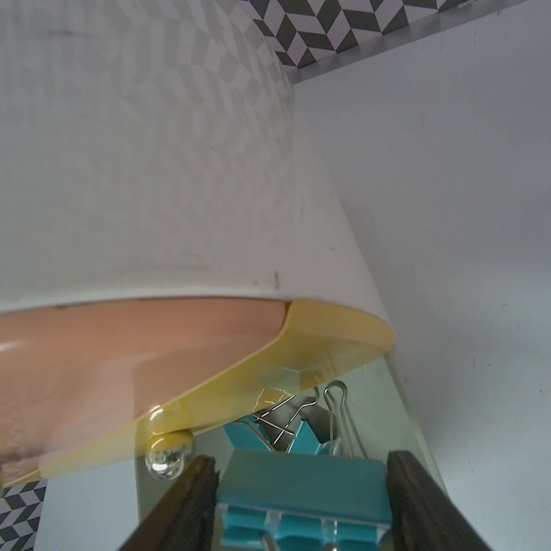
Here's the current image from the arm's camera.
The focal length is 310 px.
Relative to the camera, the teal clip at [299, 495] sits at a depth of 79 mm.
